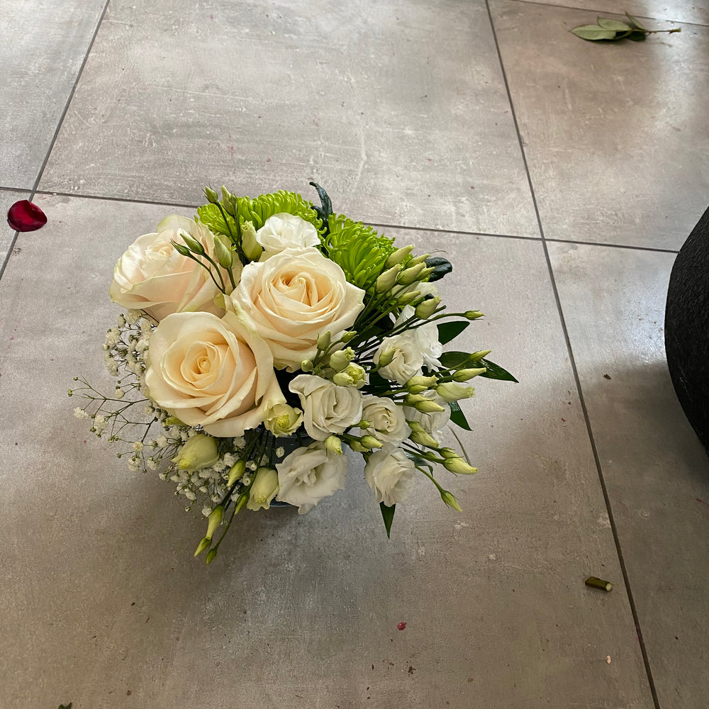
The camera sees the spot at 84,602 at a depth of 33 inches.
The direct distance between the flower arrangement at 281,359 and the lisianthus bud at 197,453 works out to 3 inches.
A straight line from the spot at 220,352 to the spot at 622,560 would be 21 inches long.
The camera's distance to the lisianthus bud at 197,453 comes out to 26 inches.
